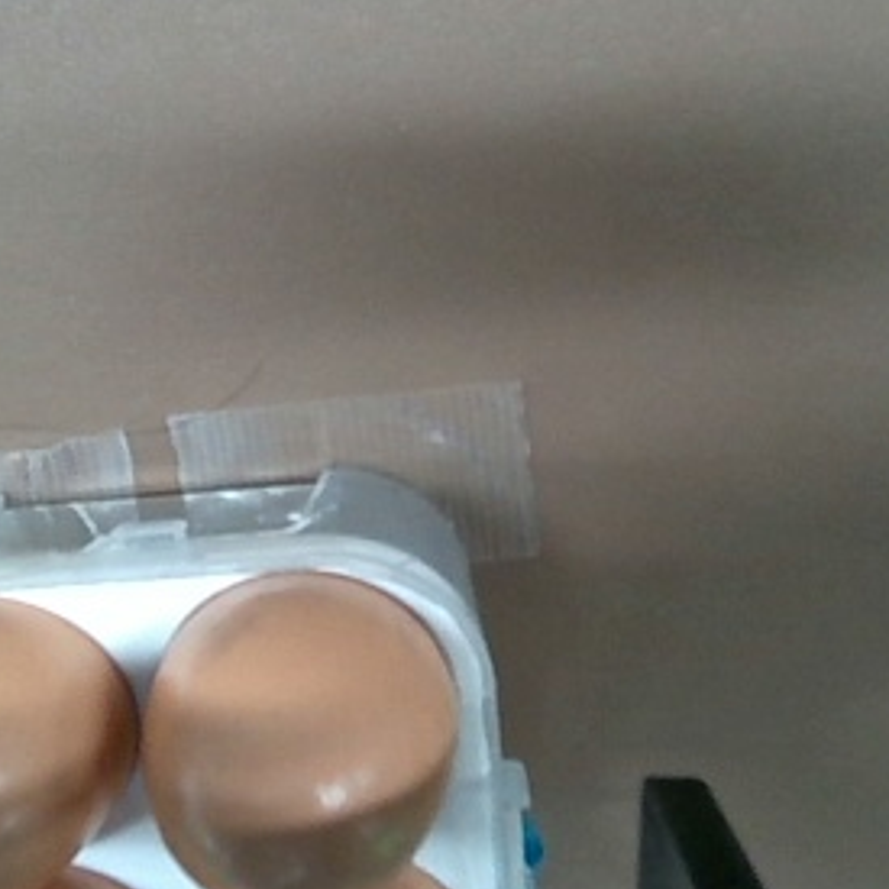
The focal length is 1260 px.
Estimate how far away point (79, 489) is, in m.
0.21
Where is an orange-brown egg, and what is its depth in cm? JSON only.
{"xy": [308, 735], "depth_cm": 15.6}
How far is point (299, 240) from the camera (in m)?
0.19
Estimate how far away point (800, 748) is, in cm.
21.2
